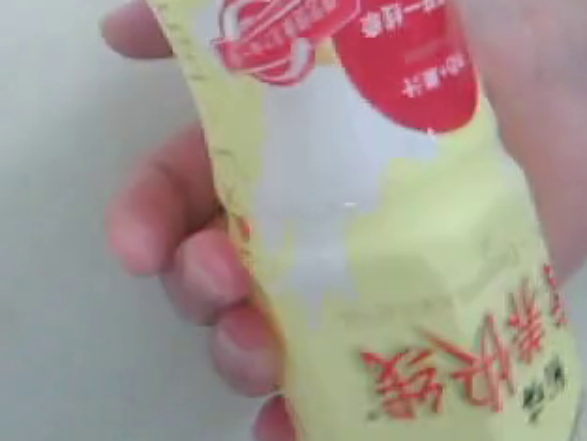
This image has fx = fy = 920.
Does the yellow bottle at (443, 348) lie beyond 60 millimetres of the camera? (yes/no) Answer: yes
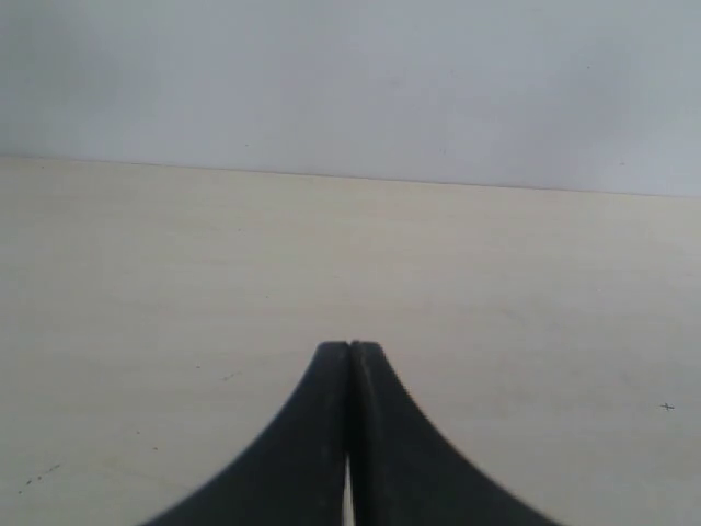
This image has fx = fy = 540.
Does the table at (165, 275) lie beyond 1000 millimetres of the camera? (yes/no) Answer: no
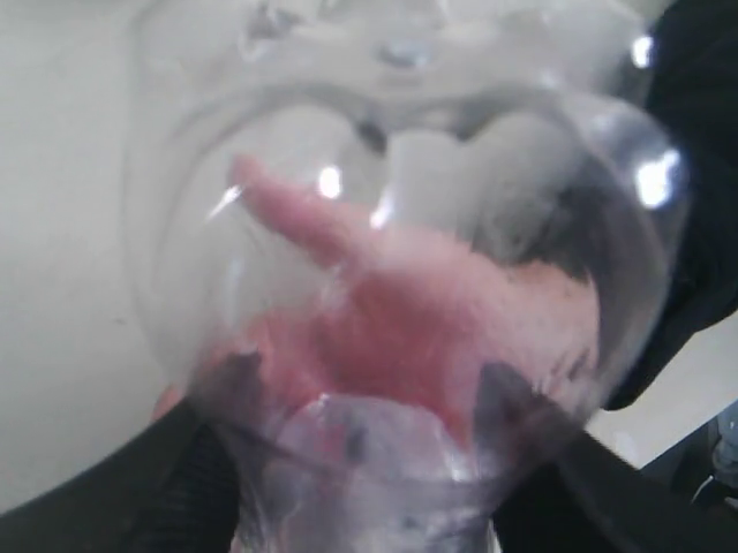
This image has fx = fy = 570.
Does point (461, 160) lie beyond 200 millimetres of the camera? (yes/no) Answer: yes
